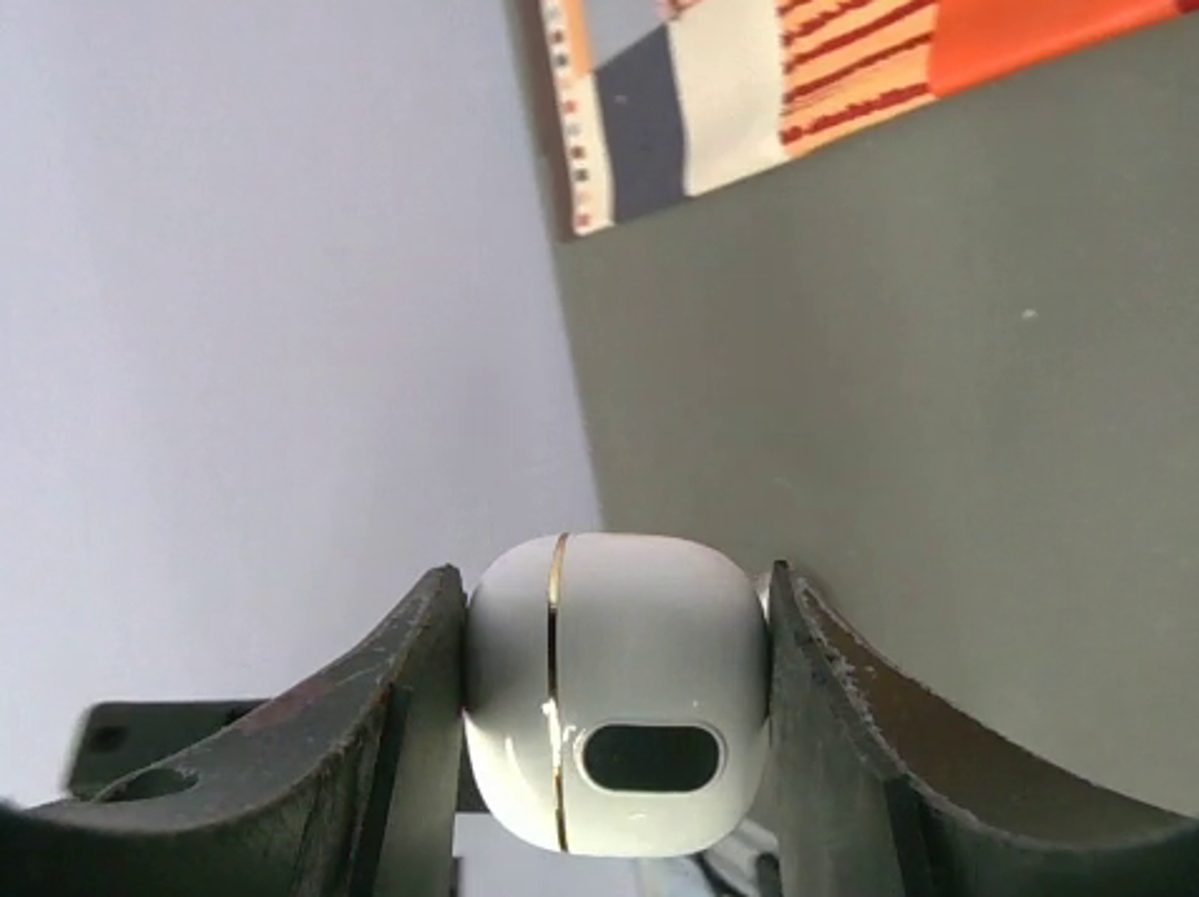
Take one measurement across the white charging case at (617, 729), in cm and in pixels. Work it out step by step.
True size ≈ 4.8 cm
Edges: (617, 536), (617, 855)
Apparent size = 855 - 536 = 319 px
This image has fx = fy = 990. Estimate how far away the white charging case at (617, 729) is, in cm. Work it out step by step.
Depth = focal length × true size / apparent size = 990 × 4.8 / 319 = 14.9 cm
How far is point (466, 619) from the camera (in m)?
0.131
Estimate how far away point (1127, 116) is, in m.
0.293
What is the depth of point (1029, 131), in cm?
32.4
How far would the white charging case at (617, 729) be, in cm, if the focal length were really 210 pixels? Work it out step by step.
Depth = focal length × true size / apparent size = 210 × 4.8 / 319 = 3.2 cm
